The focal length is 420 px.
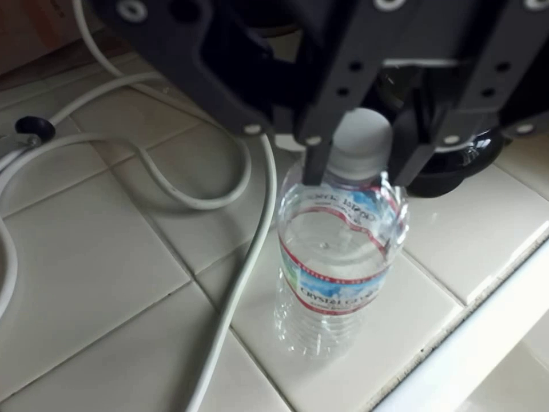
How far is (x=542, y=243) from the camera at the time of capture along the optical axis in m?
0.354

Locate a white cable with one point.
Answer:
[247,274]

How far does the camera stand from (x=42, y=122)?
39.6 centimetres

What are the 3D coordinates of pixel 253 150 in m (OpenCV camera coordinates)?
(-0.020, -0.052, 0.394)

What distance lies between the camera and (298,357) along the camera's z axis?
0.943ft

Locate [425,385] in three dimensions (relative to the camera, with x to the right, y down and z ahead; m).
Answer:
(0.102, 0.121, 0.280)

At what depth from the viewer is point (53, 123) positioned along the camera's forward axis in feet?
1.356

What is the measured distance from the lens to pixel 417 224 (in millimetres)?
354

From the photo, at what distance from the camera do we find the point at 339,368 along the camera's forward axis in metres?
0.283

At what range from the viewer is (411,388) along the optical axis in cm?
27.9

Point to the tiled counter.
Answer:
[99, 269]

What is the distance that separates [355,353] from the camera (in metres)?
0.290
